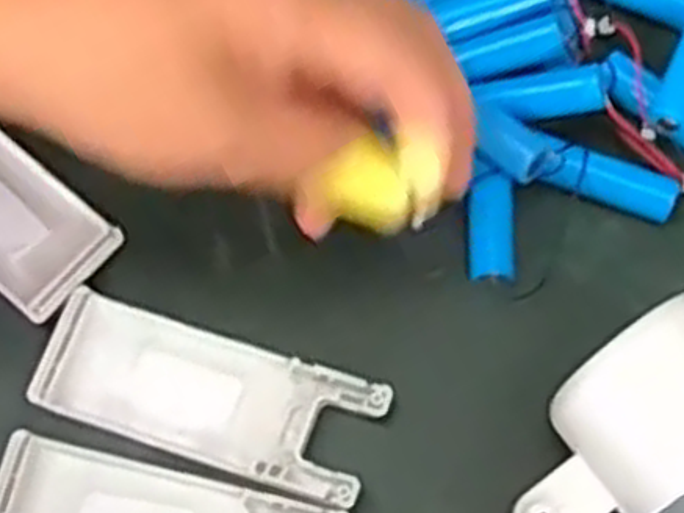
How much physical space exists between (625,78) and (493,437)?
0.124m

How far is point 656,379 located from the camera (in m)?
0.294

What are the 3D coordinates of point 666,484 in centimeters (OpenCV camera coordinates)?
(8.5, 6.0, 28.9)

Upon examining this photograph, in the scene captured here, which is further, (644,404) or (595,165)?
(595,165)

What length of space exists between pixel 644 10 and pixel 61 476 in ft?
0.788

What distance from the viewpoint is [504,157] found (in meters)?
0.354

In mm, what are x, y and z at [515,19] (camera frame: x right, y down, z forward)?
(56, -76, 369)

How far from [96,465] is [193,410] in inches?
1.34

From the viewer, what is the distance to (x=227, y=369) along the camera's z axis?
14.00 inches

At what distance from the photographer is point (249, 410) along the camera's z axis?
0.353m

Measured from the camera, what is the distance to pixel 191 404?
1.166ft

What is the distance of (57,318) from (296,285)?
7.6 centimetres

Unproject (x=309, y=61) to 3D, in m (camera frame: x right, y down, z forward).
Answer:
(-0.008, -0.047, 0.282)

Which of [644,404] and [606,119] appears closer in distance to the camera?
[644,404]

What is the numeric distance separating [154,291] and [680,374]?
0.559 ft

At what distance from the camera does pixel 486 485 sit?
1.130ft

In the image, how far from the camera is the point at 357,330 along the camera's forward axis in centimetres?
36.7

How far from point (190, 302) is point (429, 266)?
0.259 ft

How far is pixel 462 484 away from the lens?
13.65 inches

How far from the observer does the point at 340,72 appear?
0.286m
